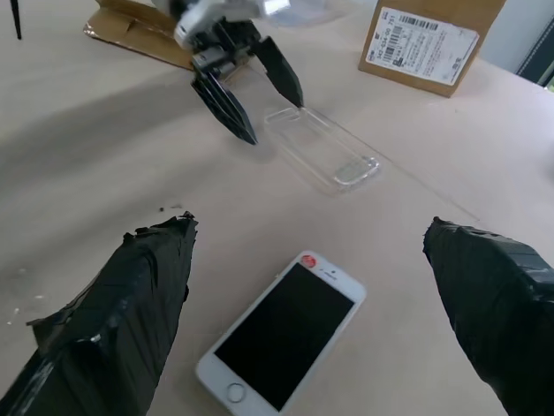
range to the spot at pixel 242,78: 16.5 in
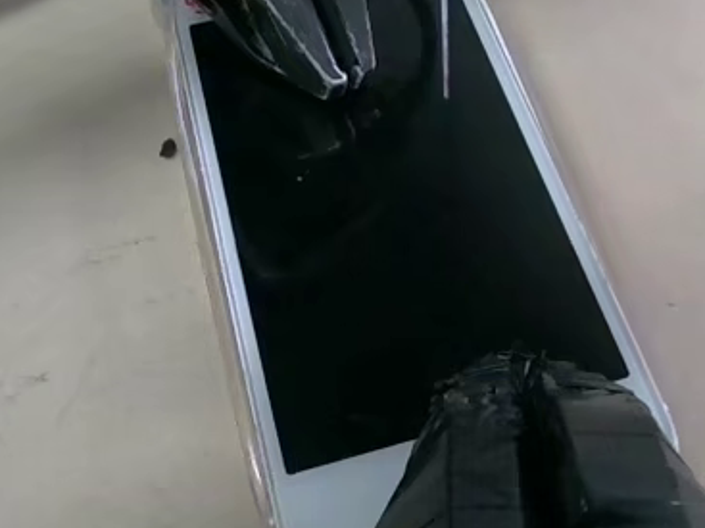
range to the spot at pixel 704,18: 5.7 in
